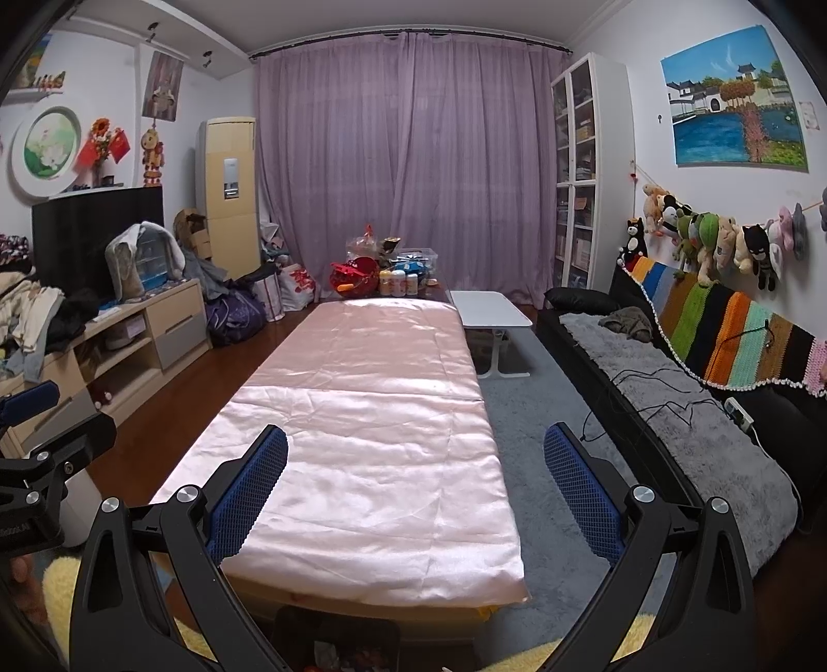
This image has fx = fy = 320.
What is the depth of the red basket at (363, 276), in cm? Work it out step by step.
Real size ≈ 20.6 cm
Opposite edges: (330, 277), (378, 277)
Size in pixels = 378 - 330 = 48 px
Depth = focal length * real size / size in pixels = 320 * 20.6 / 48 = 137.3 cm
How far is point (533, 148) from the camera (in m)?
2.12
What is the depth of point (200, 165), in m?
1.78
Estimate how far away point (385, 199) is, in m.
2.39
